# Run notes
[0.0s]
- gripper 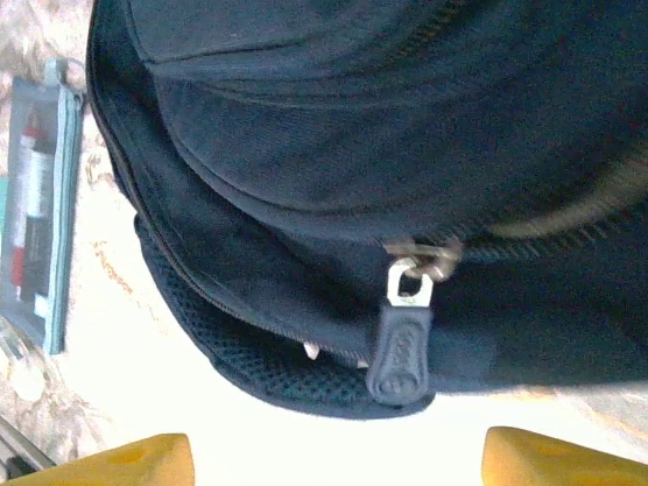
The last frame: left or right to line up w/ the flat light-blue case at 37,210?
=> left
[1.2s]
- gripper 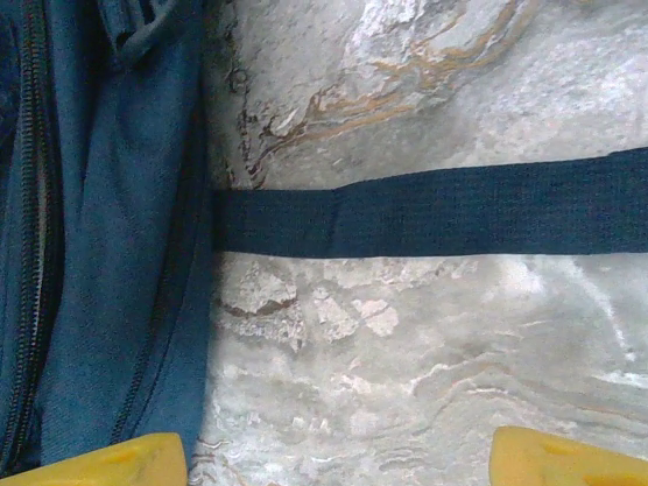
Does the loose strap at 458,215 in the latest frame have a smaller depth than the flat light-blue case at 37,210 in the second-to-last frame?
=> Yep
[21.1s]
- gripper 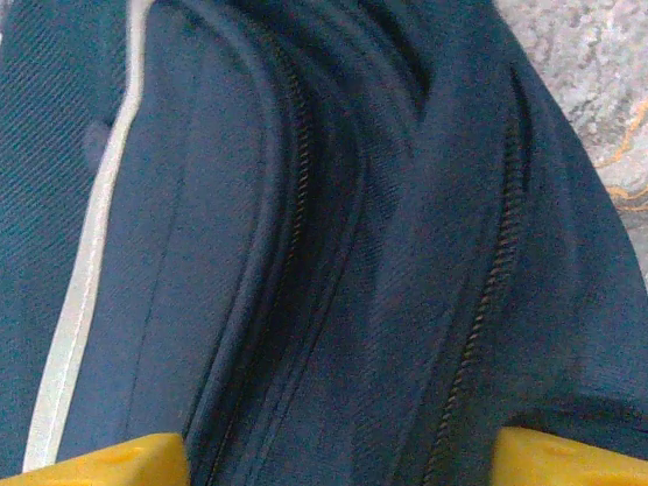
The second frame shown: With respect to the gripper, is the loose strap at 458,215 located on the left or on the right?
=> right
